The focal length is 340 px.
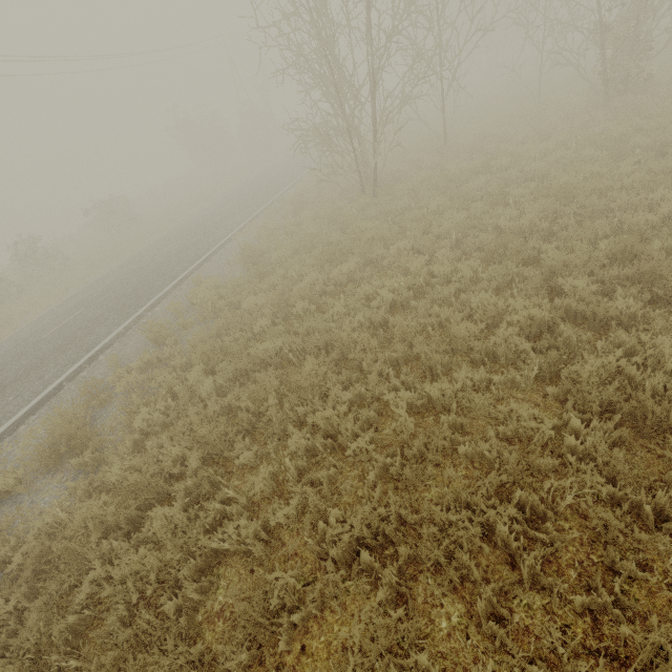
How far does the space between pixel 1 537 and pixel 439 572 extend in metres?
6.09

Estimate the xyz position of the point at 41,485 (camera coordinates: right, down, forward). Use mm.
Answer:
(-5174, 2628, 5902)

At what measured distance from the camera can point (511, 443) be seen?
4.09 m

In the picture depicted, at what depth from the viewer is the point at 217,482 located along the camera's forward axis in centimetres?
471

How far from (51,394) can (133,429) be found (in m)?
3.70

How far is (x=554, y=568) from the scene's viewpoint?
10.0ft

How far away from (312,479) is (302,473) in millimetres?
228

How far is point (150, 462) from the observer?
205 inches

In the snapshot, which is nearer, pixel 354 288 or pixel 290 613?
pixel 290 613

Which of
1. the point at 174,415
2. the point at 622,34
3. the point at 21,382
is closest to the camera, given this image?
the point at 174,415

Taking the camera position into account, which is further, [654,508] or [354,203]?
[354,203]

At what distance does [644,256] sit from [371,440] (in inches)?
205

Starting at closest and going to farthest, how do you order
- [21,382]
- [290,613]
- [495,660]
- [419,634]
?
[495,660] → [419,634] → [290,613] → [21,382]

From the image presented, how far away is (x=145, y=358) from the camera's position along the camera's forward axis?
785cm

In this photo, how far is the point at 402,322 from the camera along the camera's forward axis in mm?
5738

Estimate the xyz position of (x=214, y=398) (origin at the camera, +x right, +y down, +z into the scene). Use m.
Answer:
(-2.24, 1.15, 6.20)

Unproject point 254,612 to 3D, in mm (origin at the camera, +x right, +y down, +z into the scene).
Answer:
(-800, 2721, 3305)

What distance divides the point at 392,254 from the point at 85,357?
8.79 meters

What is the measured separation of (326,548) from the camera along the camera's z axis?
3.59m

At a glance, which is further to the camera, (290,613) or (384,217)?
(384,217)

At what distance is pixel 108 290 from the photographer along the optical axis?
13.7 m

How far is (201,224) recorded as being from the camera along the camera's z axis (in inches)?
734

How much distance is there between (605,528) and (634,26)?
705 inches
